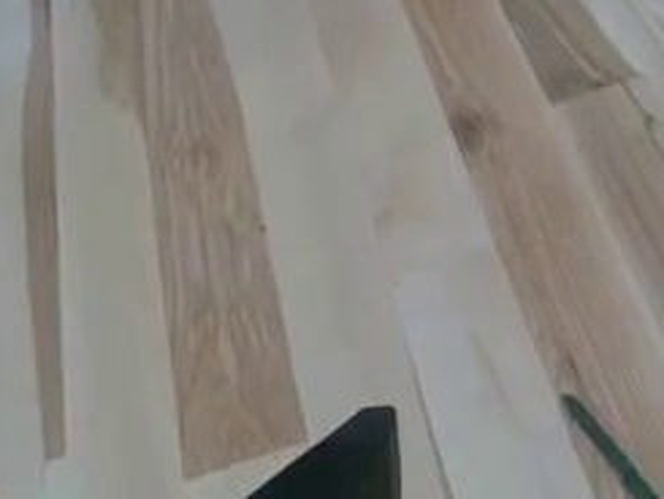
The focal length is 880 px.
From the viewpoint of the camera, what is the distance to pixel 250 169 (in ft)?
1.31

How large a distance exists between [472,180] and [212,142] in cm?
12.6

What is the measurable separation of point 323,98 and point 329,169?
4.4 centimetres

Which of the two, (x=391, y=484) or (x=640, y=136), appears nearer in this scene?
(x=391, y=484)

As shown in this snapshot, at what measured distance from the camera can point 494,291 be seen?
328 millimetres

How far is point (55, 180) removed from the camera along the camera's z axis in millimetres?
430

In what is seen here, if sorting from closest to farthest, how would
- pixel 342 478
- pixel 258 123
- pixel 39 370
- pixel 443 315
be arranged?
pixel 342 478 → pixel 443 315 → pixel 39 370 → pixel 258 123

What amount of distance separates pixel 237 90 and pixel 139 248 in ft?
0.31

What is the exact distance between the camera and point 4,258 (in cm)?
41.0

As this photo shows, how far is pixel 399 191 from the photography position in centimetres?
36.9

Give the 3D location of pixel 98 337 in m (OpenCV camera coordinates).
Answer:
(-0.092, 0.036, 0.369)

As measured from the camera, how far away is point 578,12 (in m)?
0.40

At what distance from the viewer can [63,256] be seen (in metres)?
0.40

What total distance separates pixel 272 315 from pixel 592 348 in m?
0.12

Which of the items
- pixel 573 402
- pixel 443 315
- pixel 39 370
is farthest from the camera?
pixel 39 370

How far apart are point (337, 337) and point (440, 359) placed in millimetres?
42

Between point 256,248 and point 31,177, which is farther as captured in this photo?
point 31,177

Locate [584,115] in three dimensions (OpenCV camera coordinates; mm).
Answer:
(107, -57, 365)

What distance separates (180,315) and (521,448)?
15.0 cm

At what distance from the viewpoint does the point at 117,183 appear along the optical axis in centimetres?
41.8

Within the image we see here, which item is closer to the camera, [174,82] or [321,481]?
[321,481]

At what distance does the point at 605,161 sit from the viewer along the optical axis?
348mm

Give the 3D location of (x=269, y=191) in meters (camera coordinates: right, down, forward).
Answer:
(-0.025, -0.025, 0.390)
